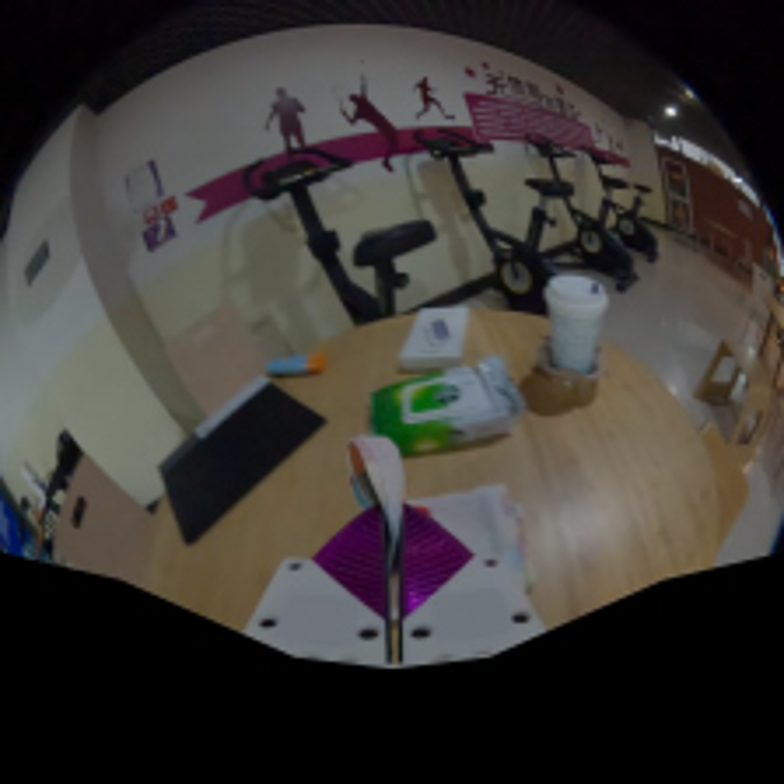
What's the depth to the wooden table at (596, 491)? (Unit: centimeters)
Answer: 28.7 cm
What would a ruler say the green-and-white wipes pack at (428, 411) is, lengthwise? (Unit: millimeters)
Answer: 204 mm
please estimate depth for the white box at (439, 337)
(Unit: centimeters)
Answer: 57.0 cm
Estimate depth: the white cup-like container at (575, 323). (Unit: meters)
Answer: 0.346 m
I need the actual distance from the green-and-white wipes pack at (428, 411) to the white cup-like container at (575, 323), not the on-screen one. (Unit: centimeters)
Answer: 23.4 cm
